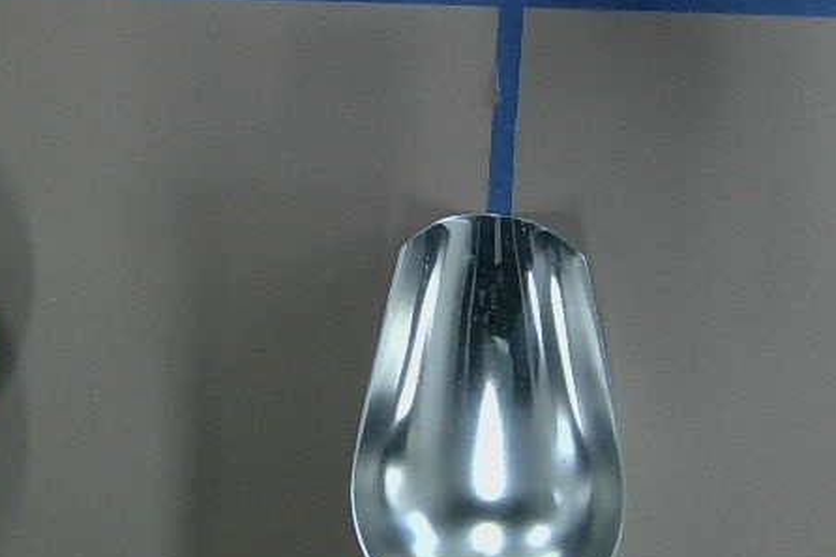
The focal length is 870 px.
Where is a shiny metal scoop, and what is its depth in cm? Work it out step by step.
Location: (486, 481)
Endpoints: (364, 414), (613, 414)
Size in the image = 613 − 364 = 249 px
Real size ≈ 9.4 cm
Depth = focal length × real size / size in the image = 870 × 9.4 / 249 = 32.8 cm
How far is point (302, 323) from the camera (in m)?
0.360
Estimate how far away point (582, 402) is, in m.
0.324
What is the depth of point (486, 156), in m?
0.353
